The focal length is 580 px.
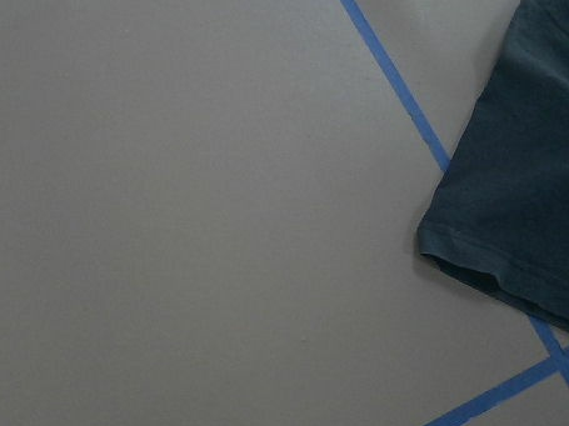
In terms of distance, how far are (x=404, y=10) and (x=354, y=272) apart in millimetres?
212

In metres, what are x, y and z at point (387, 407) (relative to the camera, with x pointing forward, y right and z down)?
(0.351, 0.062, 0.117)

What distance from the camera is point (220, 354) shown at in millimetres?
351

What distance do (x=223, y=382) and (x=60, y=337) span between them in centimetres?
10.1

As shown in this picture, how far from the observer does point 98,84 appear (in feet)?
1.317

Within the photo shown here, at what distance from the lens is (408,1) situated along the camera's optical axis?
0.450m

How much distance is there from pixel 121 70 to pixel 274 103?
0.360 ft

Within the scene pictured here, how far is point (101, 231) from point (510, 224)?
0.884 feet

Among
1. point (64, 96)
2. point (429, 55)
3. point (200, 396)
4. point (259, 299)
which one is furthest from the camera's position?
point (429, 55)

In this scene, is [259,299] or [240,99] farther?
[240,99]

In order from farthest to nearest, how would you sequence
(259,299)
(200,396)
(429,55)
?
(429,55)
(259,299)
(200,396)

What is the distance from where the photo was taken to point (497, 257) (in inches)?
15.08

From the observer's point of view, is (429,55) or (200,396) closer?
(200,396)

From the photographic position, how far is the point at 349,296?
1.216 ft

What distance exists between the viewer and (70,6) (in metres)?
0.419

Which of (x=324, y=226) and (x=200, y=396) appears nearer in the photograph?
(x=200, y=396)

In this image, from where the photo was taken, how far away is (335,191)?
0.393 metres

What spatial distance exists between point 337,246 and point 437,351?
9.0 centimetres

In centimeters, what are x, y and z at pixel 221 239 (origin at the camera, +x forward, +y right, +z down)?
(37.4, -4.0, 1.7)

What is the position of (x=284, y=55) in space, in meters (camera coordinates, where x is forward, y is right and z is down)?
(0.424, 0.000, -0.115)

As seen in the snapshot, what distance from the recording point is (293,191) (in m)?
0.390

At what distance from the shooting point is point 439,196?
1.299 feet

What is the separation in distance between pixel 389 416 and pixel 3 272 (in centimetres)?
25.0
